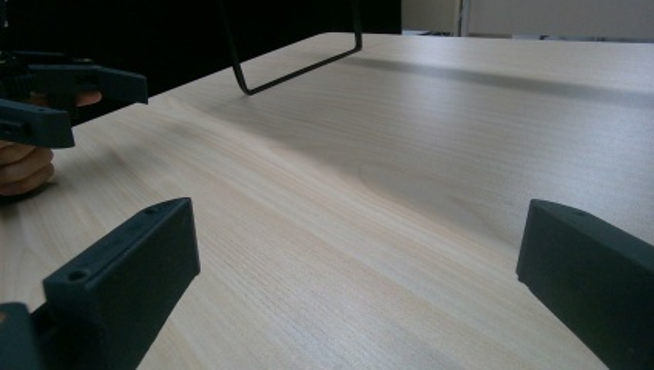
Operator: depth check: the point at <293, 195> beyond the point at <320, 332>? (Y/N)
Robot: Y.
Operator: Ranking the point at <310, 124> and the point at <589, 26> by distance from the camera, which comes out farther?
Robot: The point at <589, 26>.
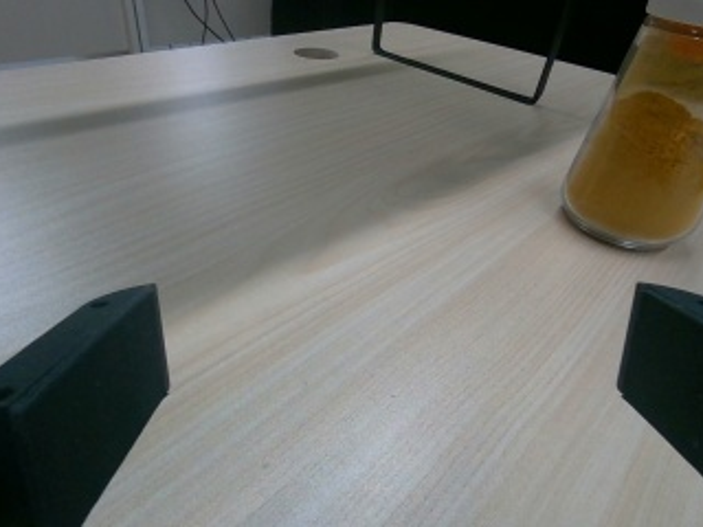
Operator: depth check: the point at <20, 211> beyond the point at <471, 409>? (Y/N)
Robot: Y.
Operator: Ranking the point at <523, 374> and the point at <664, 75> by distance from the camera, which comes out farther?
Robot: The point at <664, 75>.
